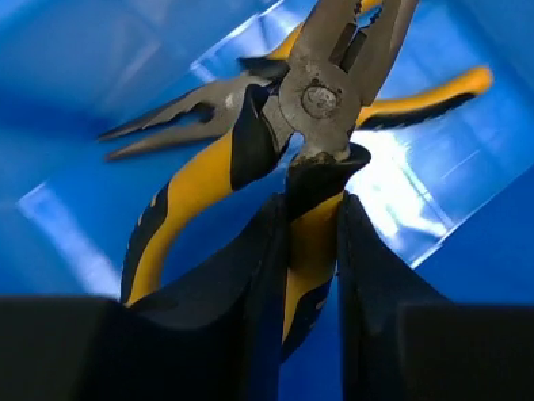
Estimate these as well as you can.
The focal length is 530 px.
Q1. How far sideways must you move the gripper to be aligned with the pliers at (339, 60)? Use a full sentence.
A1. The off-center distance of the pliers at (339, 60) from the gripper centerline is 0.7 centimetres right.

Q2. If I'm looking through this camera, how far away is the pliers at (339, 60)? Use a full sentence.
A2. The pliers at (339, 60) appears at a camera distance of 11.4 centimetres.

